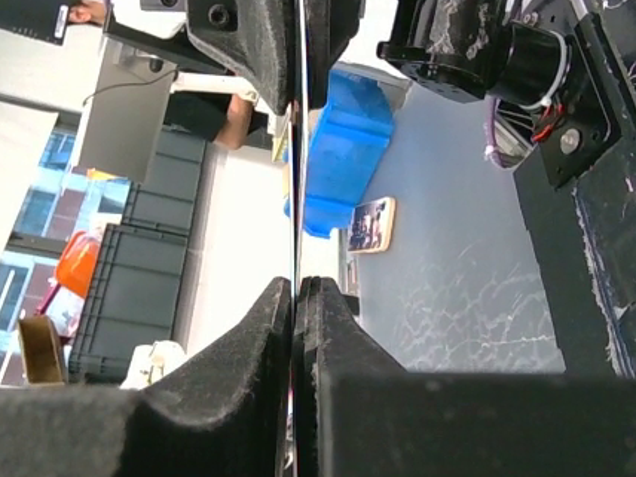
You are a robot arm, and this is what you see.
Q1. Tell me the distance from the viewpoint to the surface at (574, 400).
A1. 34 millimeters.

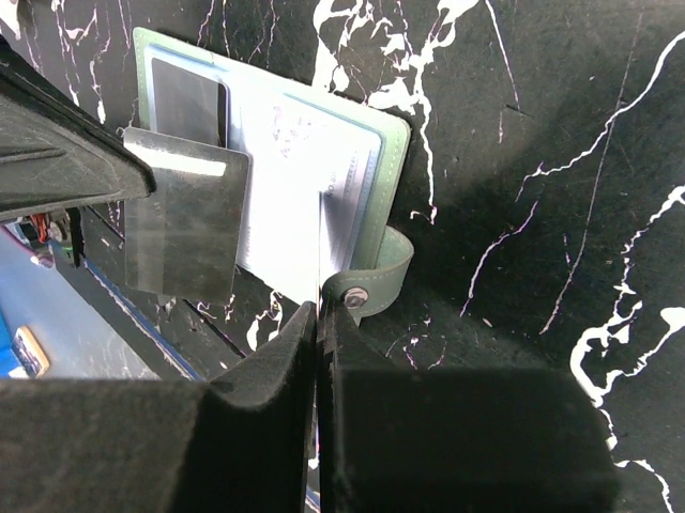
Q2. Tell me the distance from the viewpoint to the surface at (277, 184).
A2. 187 millimeters.

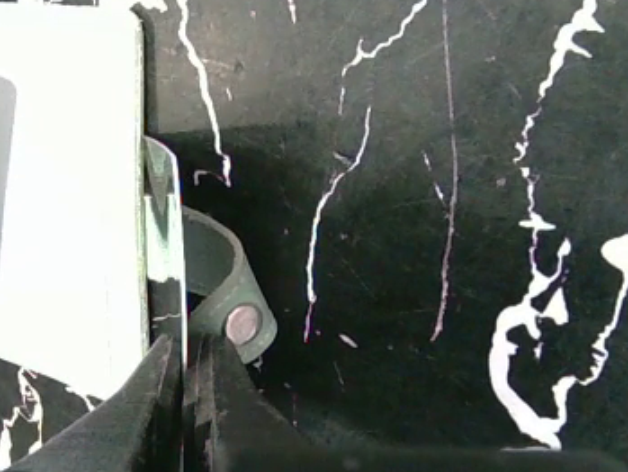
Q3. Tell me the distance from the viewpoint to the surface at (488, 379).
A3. 143 millimeters.

